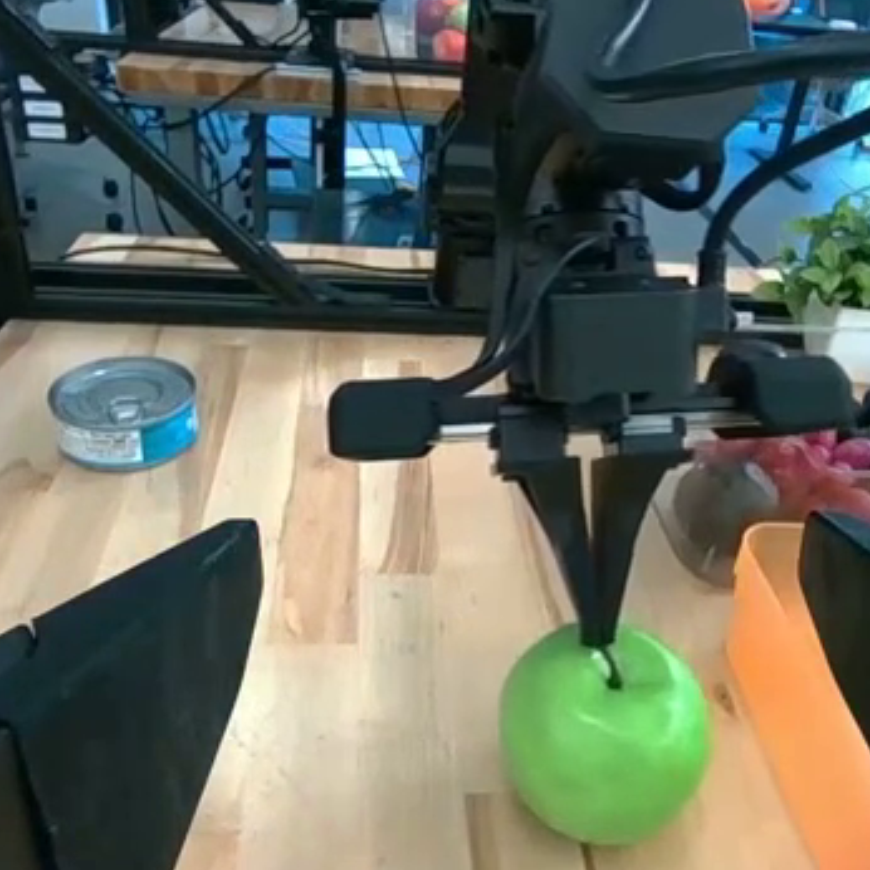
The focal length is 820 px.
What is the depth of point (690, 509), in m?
0.461
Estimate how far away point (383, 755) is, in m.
0.342
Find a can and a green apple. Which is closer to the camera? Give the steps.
Can: at (121, 401), depth ≈ 49.2 cm
Green apple: at (604, 737), depth ≈ 28.3 cm
Depths: 28.3 < 49.2
Closer to the camera: green apple
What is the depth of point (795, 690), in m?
0.328
